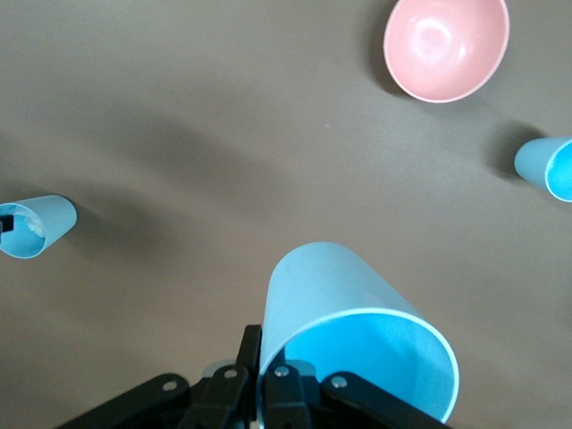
Looking at point (483, 310) and point (435, 14), the camera sits closer to point (435, 14).
Point (221, 146) appears at a camera distance of 48.2 centimeters.
The Euclidean distance from point (221, 146) to point (435, 14) measures 31.5 centimeters.
Along the camera's viewing axis, point (382, 202) is 49.8 centimeters out.
From point (466, 256) to point (382, 202) it is 15.5 centimeters.
The distance from the camera to point (374, 143) is 47.3 centimeters.
In this image, the depth of point (466, 256) is roughly 51.7 centimeters.
